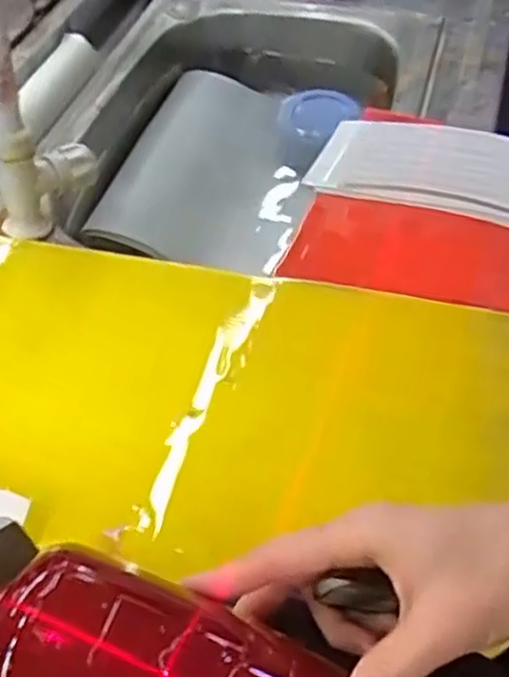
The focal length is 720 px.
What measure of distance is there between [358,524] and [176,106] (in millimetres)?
646

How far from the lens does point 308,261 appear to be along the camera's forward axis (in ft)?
1.867

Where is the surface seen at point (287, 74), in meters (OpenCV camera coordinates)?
(0.041, -0.329, 0.884)

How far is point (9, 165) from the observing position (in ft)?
1.843

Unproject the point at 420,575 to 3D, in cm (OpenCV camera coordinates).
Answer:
(6.8, 9.7, 30.1)

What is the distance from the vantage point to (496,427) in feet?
1.574

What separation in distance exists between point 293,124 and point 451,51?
0.632ft

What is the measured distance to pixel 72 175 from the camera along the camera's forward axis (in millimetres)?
608

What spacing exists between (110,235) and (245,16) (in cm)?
34.3

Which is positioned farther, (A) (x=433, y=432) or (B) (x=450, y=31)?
(B) (x=450, y=31)

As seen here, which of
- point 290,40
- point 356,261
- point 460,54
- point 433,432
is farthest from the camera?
point 290,40

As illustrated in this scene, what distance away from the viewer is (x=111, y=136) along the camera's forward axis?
2.666ft

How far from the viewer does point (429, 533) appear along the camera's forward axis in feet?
1.027

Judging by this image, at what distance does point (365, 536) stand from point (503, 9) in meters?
0.757

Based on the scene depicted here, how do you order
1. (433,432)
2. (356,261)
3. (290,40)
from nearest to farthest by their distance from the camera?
(433,432) < (356,261) < (290,40)

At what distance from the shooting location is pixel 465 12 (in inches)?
33.00

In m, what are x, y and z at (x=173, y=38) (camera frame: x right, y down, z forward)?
(-0.095, -0.355, 0.837)

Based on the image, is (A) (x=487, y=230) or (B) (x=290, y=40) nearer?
(A) (x=487, y=230)

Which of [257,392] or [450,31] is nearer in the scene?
[257,392]

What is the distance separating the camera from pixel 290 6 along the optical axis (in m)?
0.860

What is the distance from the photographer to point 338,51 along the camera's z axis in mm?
855

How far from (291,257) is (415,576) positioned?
0.320m

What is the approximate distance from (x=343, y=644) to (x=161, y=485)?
163 millimetres
